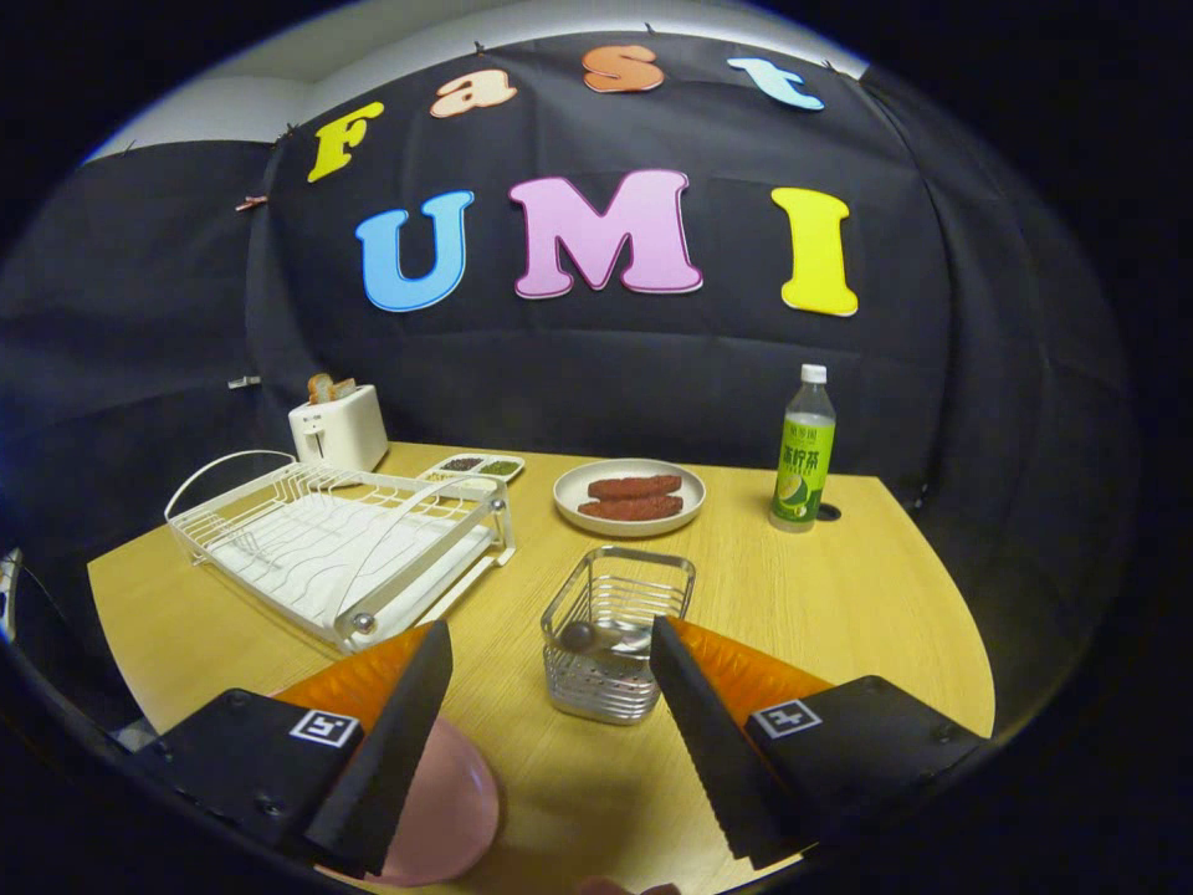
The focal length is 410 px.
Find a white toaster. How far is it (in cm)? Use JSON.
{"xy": [339, 436], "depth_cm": 60.9}
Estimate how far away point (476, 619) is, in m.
0.332
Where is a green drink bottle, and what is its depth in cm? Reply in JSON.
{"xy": [809, 412], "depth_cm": 37.4}
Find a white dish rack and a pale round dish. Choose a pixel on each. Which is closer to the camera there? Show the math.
White dish rack: pixel (346, 542), depth ≈ 44.9 cm
Pale round dish: pixel (626, 468), depth ≈ 60.4 cm
Depths: 44.9 < 60.4
Answer: white dish rack
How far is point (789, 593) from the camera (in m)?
0.319
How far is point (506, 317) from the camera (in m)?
0.723
